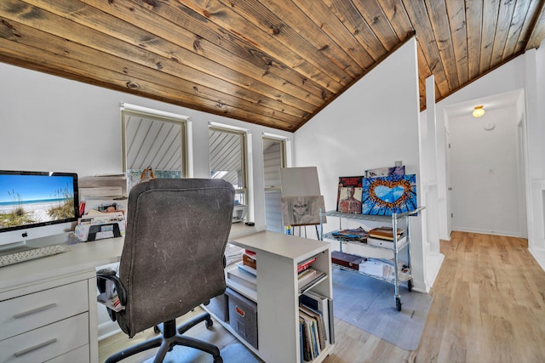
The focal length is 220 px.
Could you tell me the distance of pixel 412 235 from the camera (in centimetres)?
228

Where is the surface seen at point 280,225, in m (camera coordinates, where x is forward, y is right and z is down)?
(3.45, 0.13, 0.71)

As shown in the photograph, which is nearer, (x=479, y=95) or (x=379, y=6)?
(x=379, y=6)

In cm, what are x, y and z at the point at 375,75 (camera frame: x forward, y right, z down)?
(250, 120, -123)

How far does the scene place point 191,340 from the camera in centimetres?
135

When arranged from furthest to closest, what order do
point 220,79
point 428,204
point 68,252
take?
1. point 428,204
2. point 220,79
3. point 68,252

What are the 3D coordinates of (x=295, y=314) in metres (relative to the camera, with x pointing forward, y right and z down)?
(1.16, 0.12, 0.72)

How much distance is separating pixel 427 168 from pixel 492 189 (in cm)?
234

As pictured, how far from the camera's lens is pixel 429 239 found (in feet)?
10.5

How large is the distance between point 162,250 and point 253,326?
0.87m

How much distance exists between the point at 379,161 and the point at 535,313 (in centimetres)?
173

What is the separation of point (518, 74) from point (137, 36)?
4.71 m

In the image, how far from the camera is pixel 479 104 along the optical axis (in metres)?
3.65

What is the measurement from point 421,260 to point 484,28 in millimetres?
2561

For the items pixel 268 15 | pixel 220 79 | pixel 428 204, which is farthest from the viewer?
pixel 428 204

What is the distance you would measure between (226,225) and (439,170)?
397 centimetres

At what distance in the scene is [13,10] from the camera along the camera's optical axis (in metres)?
1.17

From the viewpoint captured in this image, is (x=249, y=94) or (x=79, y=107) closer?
(x=79, y=107)

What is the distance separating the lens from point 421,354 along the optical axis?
139cm

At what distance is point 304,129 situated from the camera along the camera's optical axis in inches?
132

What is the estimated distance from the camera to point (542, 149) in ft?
9.20

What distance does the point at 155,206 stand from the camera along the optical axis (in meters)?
0.93

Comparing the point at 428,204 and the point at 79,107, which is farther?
the point at 428,204
